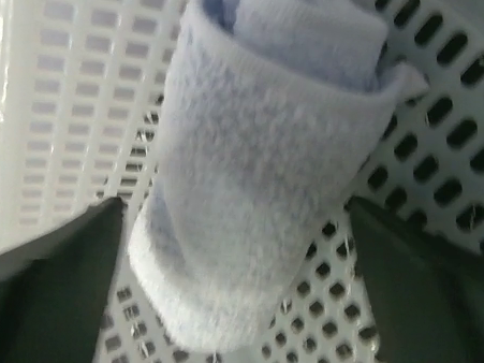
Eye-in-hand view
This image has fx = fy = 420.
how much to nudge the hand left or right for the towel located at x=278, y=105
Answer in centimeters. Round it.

1 right

